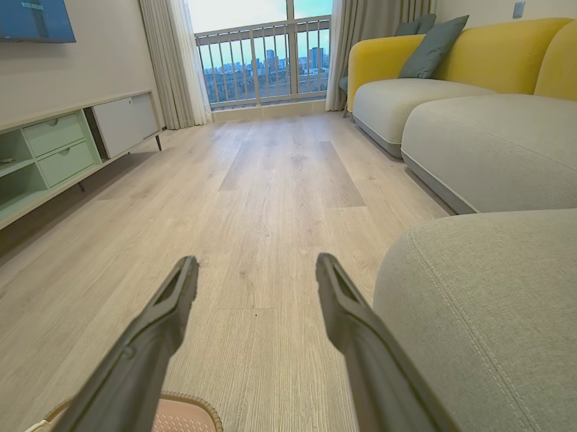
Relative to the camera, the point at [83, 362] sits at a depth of 0.7 meters.
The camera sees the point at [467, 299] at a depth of 0.4 meters.
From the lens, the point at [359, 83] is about 2.8 meters away.
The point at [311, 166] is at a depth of 1.9 meters.
